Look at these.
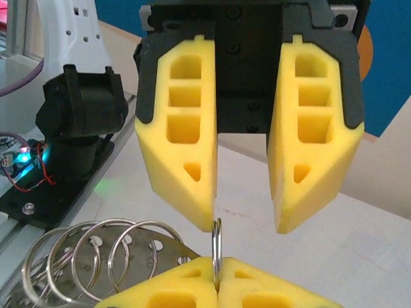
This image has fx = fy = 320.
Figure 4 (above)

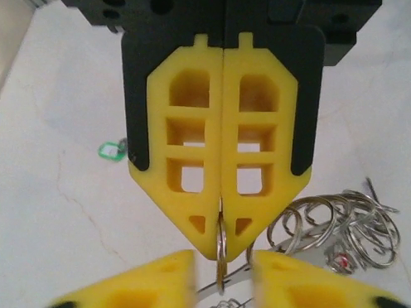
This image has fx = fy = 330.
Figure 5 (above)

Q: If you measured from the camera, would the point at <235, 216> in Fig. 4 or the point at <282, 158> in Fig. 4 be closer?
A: The point at <282, 158> in Fig. 4
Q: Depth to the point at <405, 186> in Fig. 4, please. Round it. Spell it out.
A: Twenty-nine inches
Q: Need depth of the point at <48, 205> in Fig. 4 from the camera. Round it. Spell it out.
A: Fifteen inches
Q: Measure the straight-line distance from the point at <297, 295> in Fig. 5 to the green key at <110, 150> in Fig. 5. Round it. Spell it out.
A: Sixteen inches
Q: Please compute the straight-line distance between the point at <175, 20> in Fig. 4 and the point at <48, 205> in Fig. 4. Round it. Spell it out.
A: Twelve inches
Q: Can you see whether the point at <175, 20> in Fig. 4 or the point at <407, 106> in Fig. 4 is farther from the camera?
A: The point at <407, 106> in Fig. 4
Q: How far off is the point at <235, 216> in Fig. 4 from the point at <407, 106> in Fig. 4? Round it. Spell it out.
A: Eighteen inches
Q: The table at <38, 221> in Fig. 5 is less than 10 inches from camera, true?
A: No
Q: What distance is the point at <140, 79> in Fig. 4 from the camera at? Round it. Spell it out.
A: Four inches
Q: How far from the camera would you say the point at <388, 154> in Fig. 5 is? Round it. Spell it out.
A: Eleven inches
